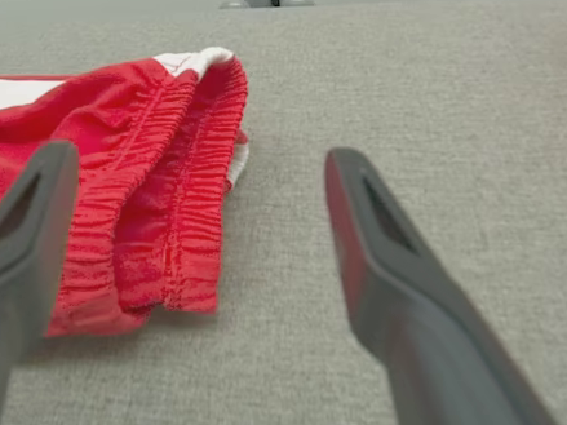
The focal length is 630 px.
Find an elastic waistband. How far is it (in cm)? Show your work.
Pixel: (163, 186)
Edge pixels: (130, 329), (180, 74)
Apparent size = √((180 - 130)² + (329 - 74)²) = 260 px
Actual size ≈ 8.8 cm
Depth = focal length · actual size / apparent size = 630 · 8.8 / 260 = 21.3 cm
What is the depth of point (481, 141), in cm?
25.5
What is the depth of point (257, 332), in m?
0.194
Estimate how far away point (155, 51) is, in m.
0.369
